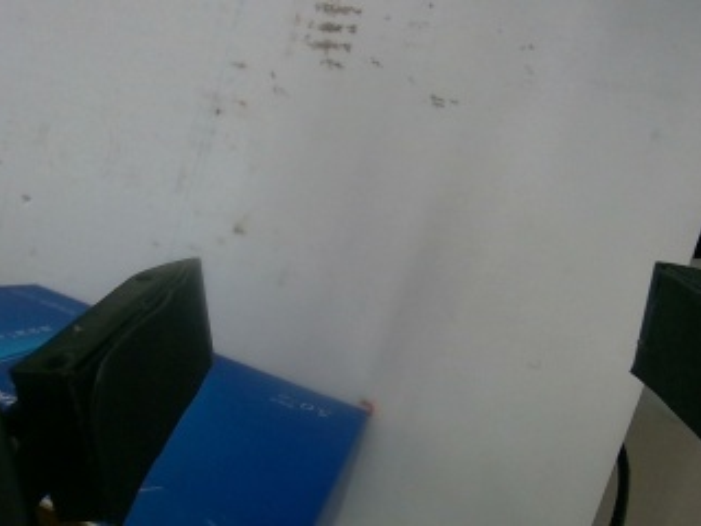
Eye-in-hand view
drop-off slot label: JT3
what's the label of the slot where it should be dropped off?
JT3
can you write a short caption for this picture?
a gripper's dark fingers above a scuffed white surface with a flat blue item near the bottom left.
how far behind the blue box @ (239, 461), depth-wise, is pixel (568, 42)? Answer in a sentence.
The offset in depth of pixel (568, 42) relative to the blue box @ (239, 461) is 57 mm.
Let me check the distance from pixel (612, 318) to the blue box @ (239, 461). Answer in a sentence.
Between pixel (612, 318) and the blue box @ (239, 461), the distance is 210 mm.
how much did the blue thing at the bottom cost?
i can't tell its price from the photo.
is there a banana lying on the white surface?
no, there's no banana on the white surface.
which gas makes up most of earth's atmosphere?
nitrogen
